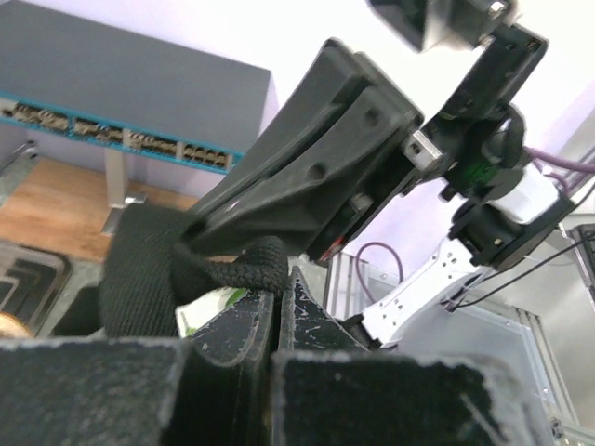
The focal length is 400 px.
Between the spot at pixel (313, 90) and the spot at pixel (69, 289), the one closer to the camera is the spot at pixel (313, 90).
A straight line from the spot at pixel (383, 166) to the spot at pixel (313, 90) would be 50 mm long.
In this image, the depth of the spot at pixel (383, 166) is roughly 199 mm.
The depth at the spot at pixel (297, 196) is 185 mm.
The spot at pixel (400, 107) has a depth from the camera of 174 mm.
